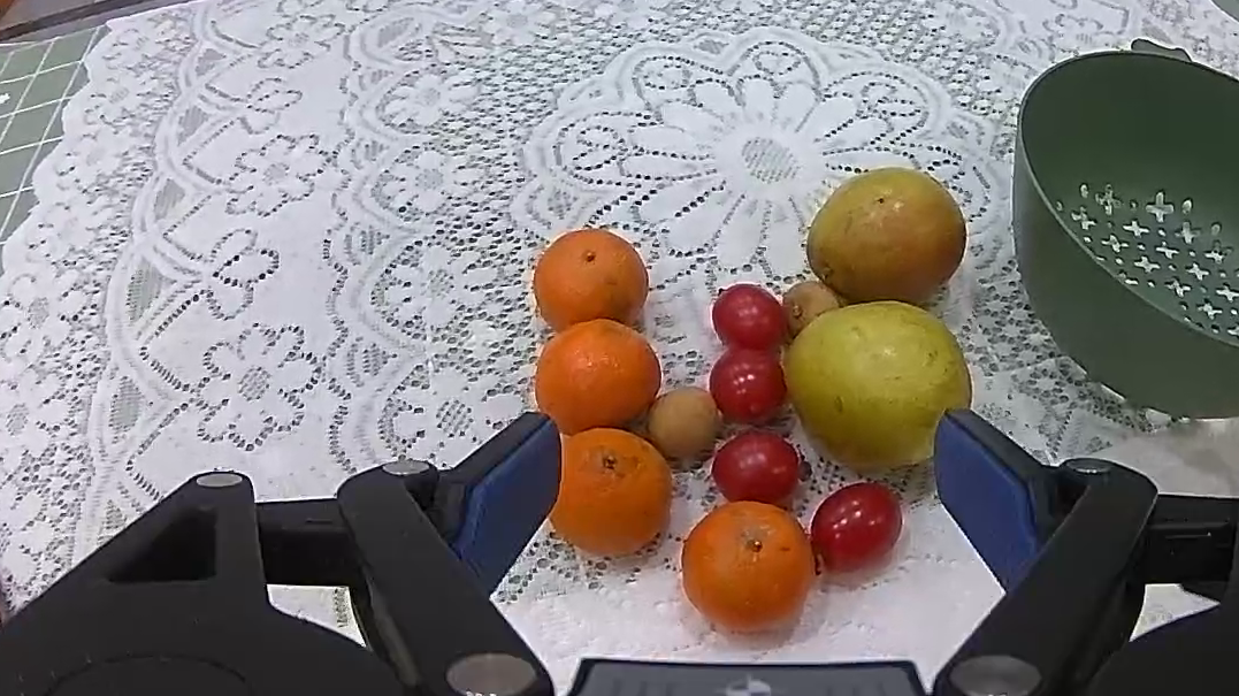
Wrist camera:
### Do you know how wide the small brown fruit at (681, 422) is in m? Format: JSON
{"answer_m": 0.028}

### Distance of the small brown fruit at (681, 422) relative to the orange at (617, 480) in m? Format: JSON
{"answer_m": 0.042}

